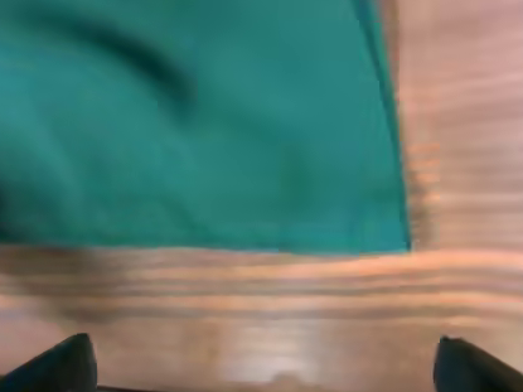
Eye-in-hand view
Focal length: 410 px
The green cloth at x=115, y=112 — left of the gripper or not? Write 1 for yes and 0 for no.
1
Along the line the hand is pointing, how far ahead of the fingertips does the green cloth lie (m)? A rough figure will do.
0.14 m
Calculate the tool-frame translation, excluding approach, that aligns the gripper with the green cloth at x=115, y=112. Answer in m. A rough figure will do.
0.08 m to the left, 0.03 m up
